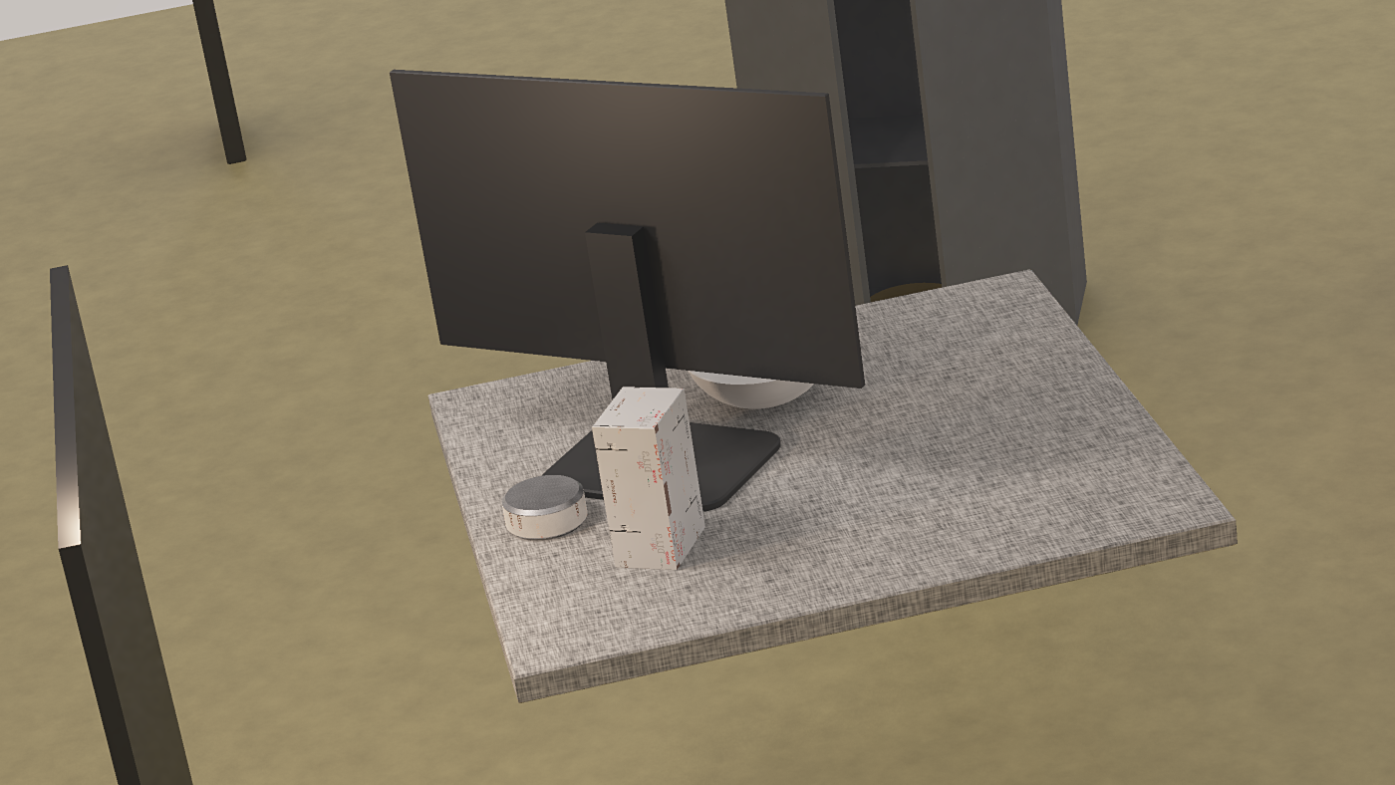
Question: How far away from the viewer does the monitor at <636, 237> sit?
Answer: approx. 3.16 m

Question: In this picture, how far from the camera is the can at <544, 507>?
Answer: approx. 3.17 m

Question: At what distance from the camera does pixel <879, 209> appear?
Answer: approx. 5.41 m

Question: How long would a straight line from the box at <649, 477> to pixel <283, 109> be?
Answer: approx. 3.90 m

